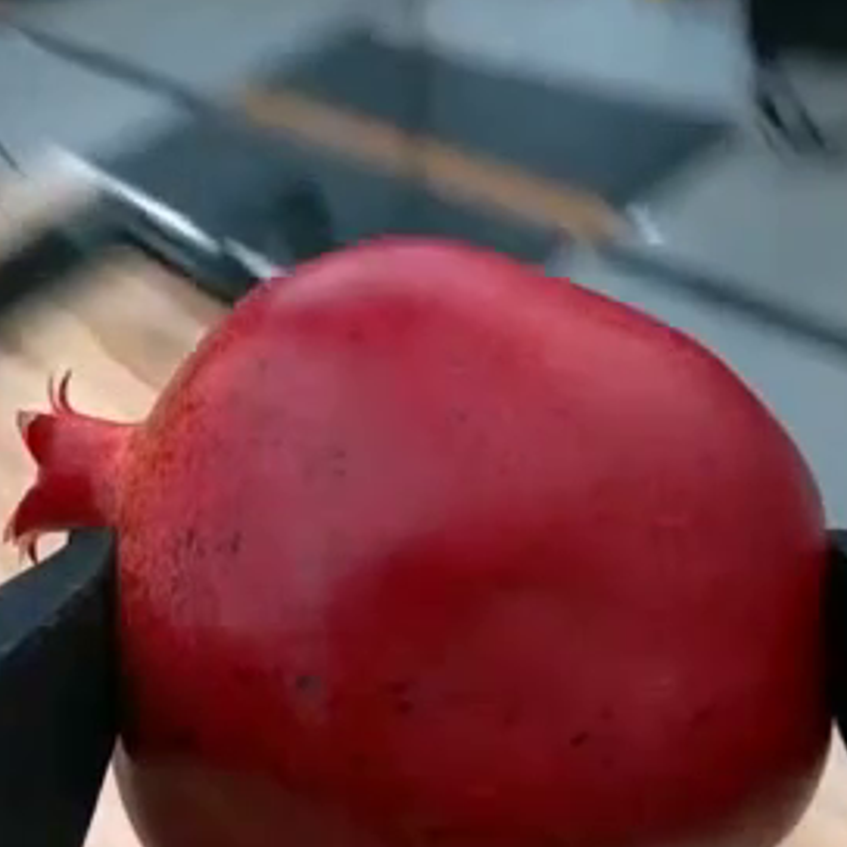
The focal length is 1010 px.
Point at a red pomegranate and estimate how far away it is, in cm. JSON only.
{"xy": [459, 593], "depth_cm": 8.3}
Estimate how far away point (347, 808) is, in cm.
8.2
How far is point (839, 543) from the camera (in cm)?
10.1
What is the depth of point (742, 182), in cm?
204.8
